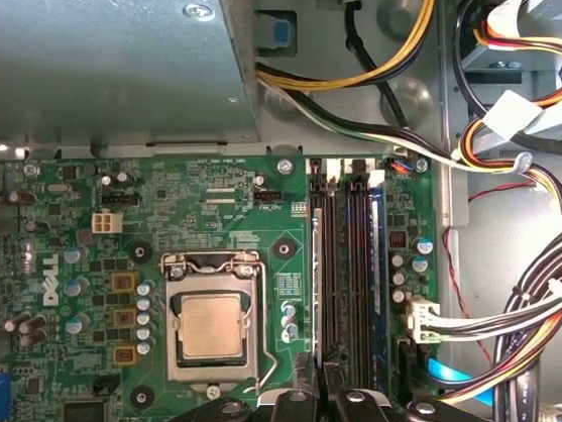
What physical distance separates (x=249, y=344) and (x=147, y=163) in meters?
0.109

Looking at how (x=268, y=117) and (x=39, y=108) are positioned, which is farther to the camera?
(x=268, y=117)

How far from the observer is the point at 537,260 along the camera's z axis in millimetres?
166

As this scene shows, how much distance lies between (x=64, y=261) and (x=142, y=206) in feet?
0.164

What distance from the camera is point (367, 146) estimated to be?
22.0 cm

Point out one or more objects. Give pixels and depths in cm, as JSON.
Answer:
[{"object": "processor socket", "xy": [213, 322], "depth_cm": 20.4}]

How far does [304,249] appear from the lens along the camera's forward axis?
0.208 metres

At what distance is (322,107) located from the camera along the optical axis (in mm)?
206

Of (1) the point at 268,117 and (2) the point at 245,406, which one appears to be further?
(1) the point at 268,117

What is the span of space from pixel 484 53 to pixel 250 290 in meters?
0.168

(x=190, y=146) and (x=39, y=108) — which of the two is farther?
(x=190, y=146)

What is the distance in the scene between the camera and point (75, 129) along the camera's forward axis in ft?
0.615

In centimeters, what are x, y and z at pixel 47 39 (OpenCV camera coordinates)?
(-5.6, -4.1, 9.7)

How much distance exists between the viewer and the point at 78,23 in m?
0.090

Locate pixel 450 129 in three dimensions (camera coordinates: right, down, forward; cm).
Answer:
(9.5, -4.5, 22.0)

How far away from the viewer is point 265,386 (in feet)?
0.677

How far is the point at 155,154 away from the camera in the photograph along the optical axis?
0.220 m

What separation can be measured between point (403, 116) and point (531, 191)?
0.088 metres
